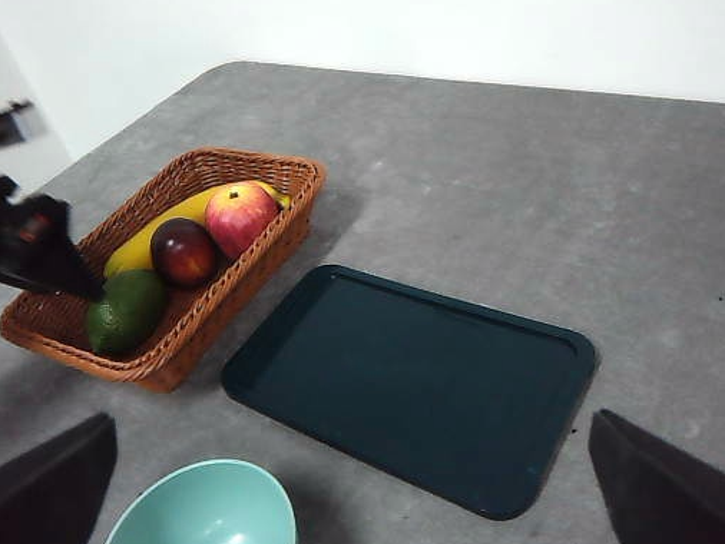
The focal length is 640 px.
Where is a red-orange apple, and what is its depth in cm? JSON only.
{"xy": [241, 216], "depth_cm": 59.0}
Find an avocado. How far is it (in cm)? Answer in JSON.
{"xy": [125, 308], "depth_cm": 55.8}
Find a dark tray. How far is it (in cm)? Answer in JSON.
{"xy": [413, 387], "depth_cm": 48.9}
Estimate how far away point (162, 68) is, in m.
1.126
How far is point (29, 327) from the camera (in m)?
0.570
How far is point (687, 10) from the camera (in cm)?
65.3
